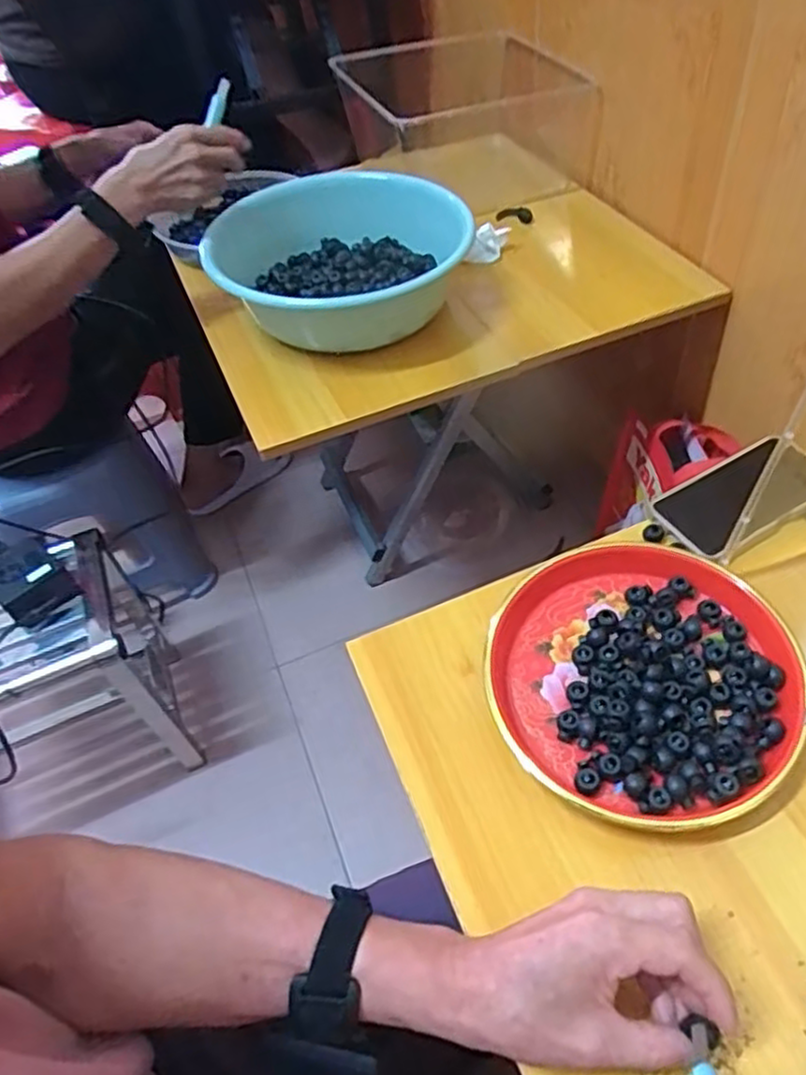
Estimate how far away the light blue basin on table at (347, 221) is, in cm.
84.2
